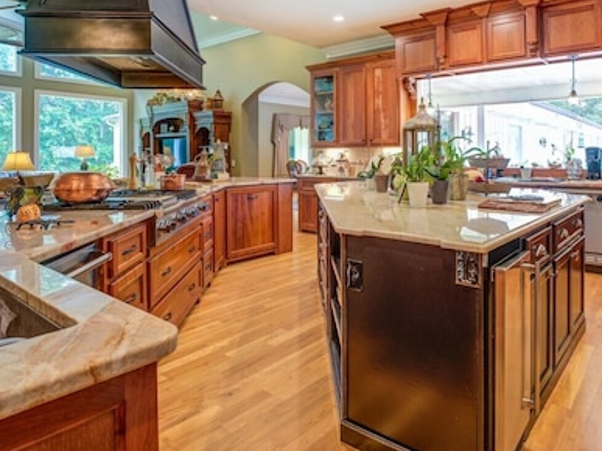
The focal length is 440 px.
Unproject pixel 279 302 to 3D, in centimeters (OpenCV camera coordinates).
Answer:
(-15, 61, 365)

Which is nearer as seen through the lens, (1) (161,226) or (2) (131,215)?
(2) (131,215)

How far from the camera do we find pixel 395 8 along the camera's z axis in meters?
4.80

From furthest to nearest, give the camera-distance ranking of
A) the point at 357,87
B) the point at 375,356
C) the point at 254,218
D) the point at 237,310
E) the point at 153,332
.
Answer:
the point at 357,87 > the point at 254,218 > the point at 237,310 > the point at 375,356 > the point at 153,332

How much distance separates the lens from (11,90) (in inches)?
359

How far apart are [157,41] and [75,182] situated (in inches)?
35.3

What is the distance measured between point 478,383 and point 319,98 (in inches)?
229

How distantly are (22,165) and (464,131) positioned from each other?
6.13m

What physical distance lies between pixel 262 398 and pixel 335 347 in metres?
0.57

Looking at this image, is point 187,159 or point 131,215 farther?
point 187,159

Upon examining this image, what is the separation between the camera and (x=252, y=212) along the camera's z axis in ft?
16.4

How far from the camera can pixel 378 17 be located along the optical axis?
16.9 feet

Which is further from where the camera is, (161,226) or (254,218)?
(254,218)

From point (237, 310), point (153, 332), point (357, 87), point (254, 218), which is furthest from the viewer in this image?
point (357, 87)

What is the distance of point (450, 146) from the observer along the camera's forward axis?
8.03ft

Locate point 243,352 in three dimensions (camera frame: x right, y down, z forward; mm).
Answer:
(-321, 753, 2788)

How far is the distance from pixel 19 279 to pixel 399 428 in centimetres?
132

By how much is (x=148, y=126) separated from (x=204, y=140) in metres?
2.24

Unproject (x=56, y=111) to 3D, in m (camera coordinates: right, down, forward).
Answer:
(-4.85, -2.36, 9.73)

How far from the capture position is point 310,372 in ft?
8.18

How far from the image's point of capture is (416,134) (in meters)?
2.76

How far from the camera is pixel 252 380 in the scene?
2.44m

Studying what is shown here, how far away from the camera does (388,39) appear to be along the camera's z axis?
5.89 meters
